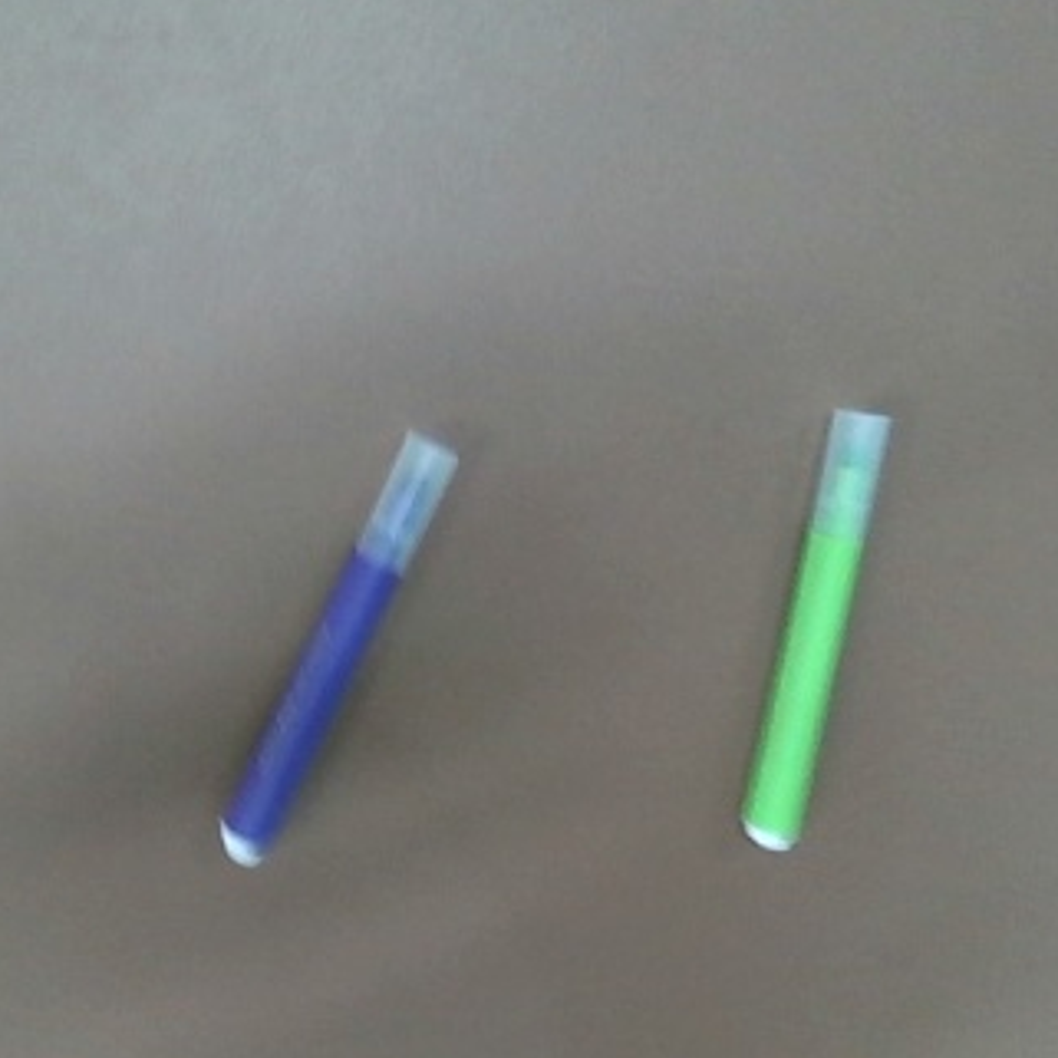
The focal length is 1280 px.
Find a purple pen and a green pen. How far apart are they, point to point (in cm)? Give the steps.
Purple pen: at (341, 654), depth ~ 36.0 cm
Green pen: at (815, 627), depth ~ 36.3 cm
Gap across the image ~ 13.5 cm
Depth gap = 36.3 - 36.0 = 0.3 cm
Straight-line distance = sqrt(gap across the image**2 + depth gap**2) = sqrt(13.5**2 + 0.3**2) = 13.5 cm
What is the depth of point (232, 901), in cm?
38.7
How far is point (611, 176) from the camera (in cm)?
32.8
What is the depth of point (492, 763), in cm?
38.0
